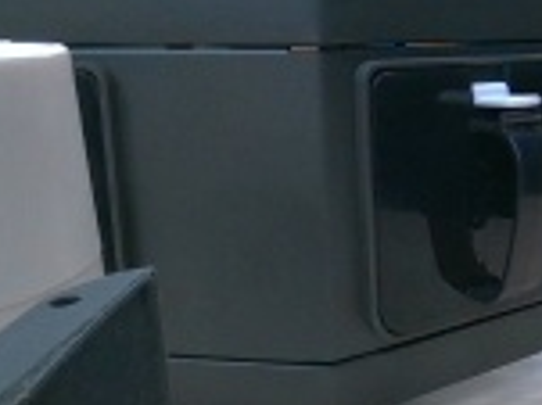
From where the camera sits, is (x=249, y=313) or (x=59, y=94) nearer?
(x=59, y=94)

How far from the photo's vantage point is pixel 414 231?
22.4 cm

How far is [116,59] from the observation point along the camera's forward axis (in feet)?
0.749

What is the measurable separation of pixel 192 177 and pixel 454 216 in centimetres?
7.6

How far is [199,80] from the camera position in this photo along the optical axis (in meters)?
0.221

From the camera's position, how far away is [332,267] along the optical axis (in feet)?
0.710

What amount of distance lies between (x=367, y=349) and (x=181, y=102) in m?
0.087

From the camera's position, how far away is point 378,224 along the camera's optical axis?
0.218 meters

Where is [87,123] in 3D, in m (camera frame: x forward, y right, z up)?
(0.237, -0.049, 0.022)

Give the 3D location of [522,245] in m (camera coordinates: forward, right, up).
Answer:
(0.219, 0.073, -0.012)

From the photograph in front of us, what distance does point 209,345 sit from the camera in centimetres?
23.9

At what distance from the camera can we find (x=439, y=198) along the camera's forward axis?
0.226 m

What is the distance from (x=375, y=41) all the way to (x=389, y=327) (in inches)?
3.20

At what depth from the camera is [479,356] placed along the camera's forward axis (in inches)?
10.03

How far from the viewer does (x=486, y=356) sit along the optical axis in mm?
257

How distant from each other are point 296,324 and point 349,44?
0.261ft

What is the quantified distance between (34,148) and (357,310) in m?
0.117

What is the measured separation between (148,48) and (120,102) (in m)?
0.017

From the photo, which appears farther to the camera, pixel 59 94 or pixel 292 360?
pixel 292 360

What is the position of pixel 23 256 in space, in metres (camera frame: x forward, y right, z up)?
(0.127, -0.036, -0.008)
